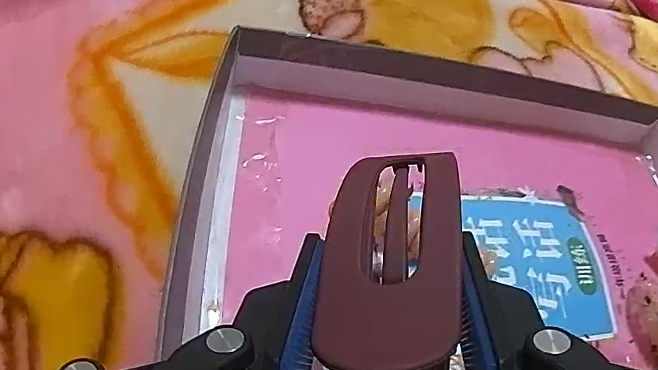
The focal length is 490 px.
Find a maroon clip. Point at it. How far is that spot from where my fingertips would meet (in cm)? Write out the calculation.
Where the fingertips would meet: at (385, 260), depth ~ 13.1 cm
Maroon clip: at (392, 333), depth ~ 8.7 cm
Ahead = object depth - fingertip depth = 8.7 - 13.1 = -4.4 cm
Right of the fingertips ~ 0.1 cm
Down from the fingertips ~ 0.3 cm
Distance = sqrt(ahead**2 + right**2 + down**2) = sqrt((-4.4)**2 + 0.1**2 + 0.3**2) = 4.4 cm
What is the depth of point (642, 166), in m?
0.326
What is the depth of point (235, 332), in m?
0.080
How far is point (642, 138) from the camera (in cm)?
33.5
